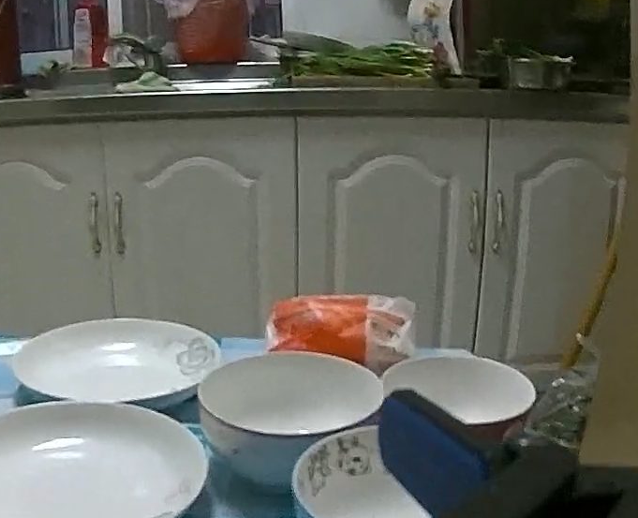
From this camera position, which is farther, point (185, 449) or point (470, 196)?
point (470, 196)

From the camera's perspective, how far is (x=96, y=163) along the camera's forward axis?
1.279 meters

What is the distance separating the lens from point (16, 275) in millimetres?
1328

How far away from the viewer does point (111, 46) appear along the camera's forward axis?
5.441 feet

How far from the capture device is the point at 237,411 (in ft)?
1.481

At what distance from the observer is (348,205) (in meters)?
1.324

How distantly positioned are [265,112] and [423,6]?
0.518 meters

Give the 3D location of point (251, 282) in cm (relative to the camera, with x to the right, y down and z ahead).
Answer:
(-13.0, 4.5, 135.4)

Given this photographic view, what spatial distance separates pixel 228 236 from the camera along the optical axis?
132.8 centimetres

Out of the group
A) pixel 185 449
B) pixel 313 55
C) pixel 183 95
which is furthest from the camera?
pixel 313 55

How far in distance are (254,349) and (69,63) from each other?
1.369 metres

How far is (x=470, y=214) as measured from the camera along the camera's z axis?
134.1cm

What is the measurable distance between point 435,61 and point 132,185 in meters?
0.654

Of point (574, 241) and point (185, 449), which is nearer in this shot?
point (185, 449)

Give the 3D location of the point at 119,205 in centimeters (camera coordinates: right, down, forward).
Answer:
(-37.9, -10.2, 130.1)

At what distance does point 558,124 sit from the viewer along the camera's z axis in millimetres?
1301

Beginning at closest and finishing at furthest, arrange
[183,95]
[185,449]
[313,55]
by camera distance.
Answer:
[185,449]
[183,95]
[313,55]

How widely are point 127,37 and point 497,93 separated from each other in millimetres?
894

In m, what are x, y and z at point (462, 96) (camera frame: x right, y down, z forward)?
(0.274, -0.296, 1.270)

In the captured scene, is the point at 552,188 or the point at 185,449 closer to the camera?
the point at 185,449

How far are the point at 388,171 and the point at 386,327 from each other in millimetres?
826

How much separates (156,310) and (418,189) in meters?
0.559

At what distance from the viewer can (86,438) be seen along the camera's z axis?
1.413ft
